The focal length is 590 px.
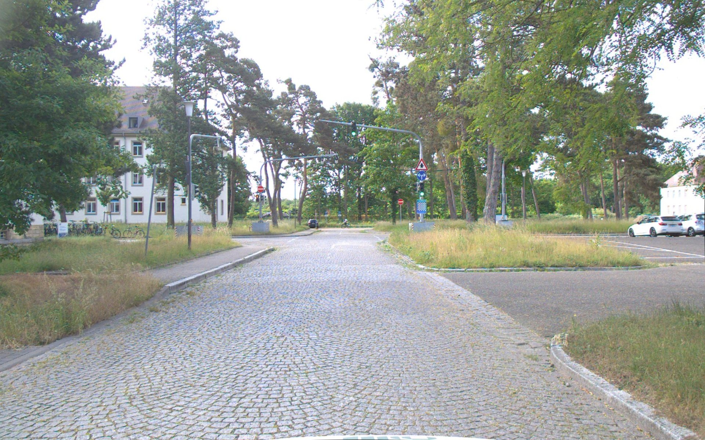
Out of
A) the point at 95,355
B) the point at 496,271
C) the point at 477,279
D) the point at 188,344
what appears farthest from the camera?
the point at 496,271

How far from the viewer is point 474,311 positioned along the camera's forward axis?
10063mm

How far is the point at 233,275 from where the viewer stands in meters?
16.5

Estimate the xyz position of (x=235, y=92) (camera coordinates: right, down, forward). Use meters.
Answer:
(-11.11, -10.76, 53.70)

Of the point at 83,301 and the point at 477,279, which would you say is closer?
the point at 83,301

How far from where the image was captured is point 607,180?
798 centimetres

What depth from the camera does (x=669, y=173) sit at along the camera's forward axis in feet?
27.1

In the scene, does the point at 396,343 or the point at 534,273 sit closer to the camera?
the point at 396,343

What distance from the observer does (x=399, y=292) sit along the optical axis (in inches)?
477

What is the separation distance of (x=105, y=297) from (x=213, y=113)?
1713 inches

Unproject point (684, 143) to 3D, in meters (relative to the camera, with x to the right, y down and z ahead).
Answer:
(4.49, -0.96, 8.15)

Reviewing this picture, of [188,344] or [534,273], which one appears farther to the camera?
[534,273]

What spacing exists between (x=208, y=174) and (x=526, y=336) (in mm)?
49335

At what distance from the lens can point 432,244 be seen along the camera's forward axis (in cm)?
2054

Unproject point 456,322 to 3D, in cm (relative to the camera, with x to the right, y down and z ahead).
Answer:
(147, 152, 892)

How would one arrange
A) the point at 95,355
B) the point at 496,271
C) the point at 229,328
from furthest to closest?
the point at 496,271 → the point at 229,328 → the point at 95,355

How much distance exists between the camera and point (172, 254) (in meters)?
19.7

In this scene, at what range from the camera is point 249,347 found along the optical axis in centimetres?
715

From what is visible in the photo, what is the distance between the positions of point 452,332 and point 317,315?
221 centimetres

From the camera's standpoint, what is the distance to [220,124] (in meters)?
51.1

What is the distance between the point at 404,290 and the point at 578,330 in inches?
215

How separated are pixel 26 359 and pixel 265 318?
3.23m

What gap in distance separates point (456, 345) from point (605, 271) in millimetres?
10618
